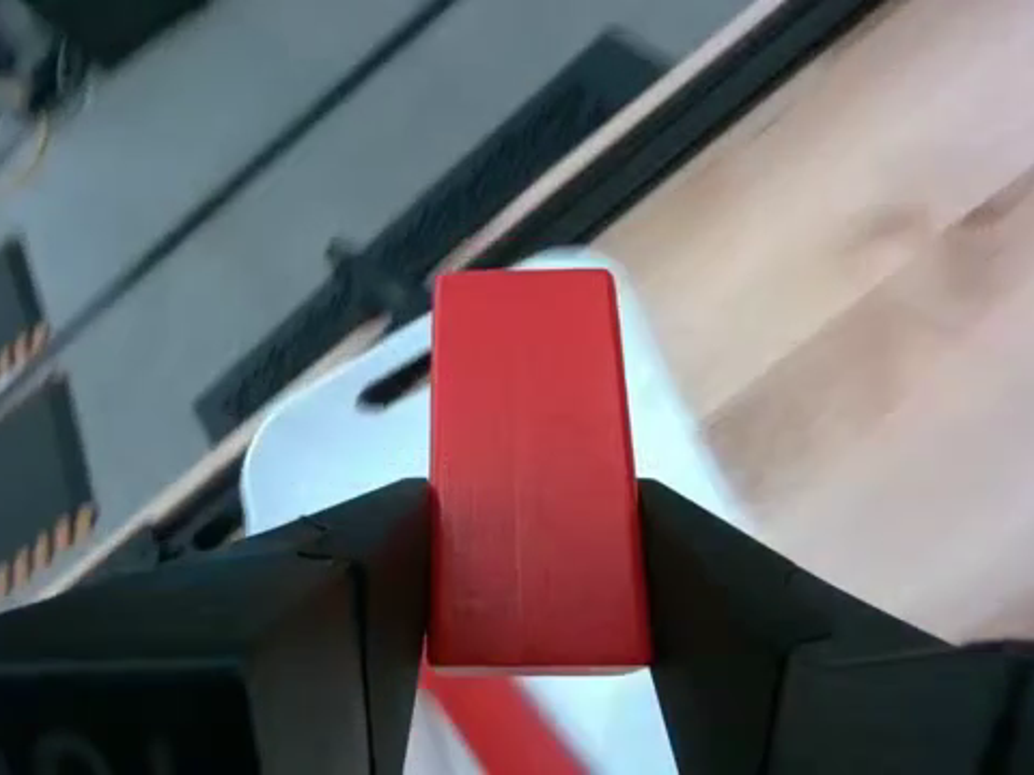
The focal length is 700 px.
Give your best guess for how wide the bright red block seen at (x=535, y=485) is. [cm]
Roughly 2.9 cm
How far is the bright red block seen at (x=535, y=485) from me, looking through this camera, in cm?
Roughly 9.7 cm
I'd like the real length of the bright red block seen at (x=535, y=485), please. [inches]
Roughly 2.3 in
